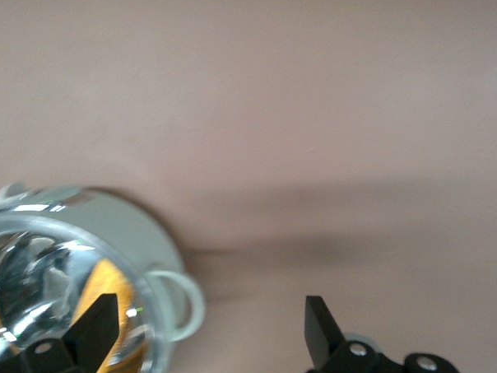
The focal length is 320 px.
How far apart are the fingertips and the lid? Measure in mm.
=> The lid lies roughly 298 millimetres from the fingertips.
